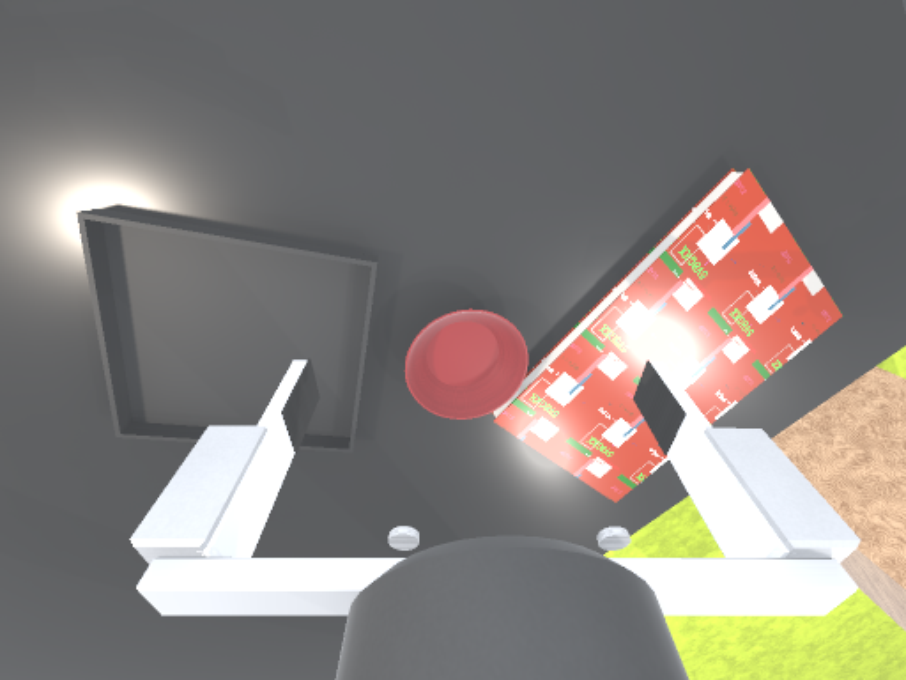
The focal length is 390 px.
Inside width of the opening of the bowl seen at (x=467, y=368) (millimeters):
82 mm
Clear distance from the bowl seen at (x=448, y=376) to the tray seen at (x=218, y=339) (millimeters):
27 mm
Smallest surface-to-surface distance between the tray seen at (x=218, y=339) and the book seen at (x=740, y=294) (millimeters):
102 mm
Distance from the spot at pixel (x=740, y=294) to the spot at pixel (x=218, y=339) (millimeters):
363 mm
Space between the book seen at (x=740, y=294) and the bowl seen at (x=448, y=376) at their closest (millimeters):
14 mm
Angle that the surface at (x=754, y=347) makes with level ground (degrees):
0 degrees
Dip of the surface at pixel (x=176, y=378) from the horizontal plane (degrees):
0 degrees
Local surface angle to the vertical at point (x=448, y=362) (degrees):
90 degrees
